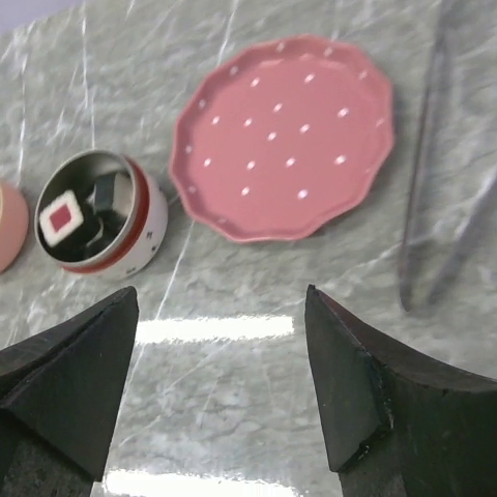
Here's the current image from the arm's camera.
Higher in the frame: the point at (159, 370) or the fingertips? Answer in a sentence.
The fingertips are higher in the frame.

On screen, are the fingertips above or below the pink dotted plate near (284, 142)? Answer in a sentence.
In the photo, the fingertips are below the pink dotted plate near (284, 142).

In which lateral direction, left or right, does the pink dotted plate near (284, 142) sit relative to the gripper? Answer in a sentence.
With respect to the fingers, the pink dotted plate near (284, 142) is located on the right.

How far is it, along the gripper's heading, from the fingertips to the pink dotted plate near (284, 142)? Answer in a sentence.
In the pointing direction, the distance still to close between the jaws and the pink dotted plate near (284, 142) is 21.6 centimeters.

